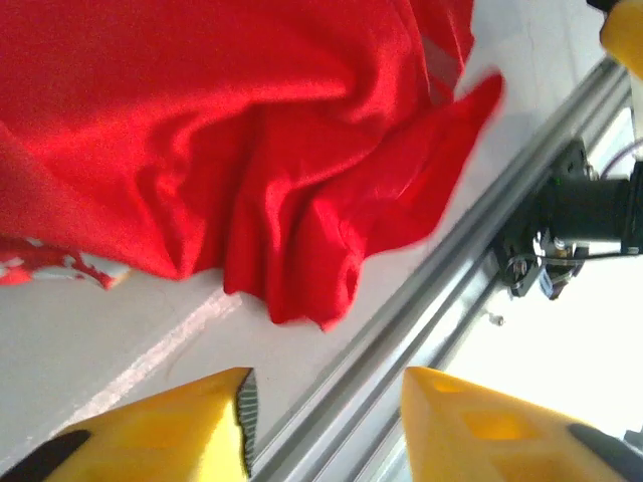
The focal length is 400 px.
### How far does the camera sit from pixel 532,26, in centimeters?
35.9

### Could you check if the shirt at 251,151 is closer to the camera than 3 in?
No.

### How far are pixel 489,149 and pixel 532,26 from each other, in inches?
5.4

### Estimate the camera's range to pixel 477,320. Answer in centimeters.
32.8

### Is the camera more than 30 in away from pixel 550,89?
No.

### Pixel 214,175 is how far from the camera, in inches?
7.0

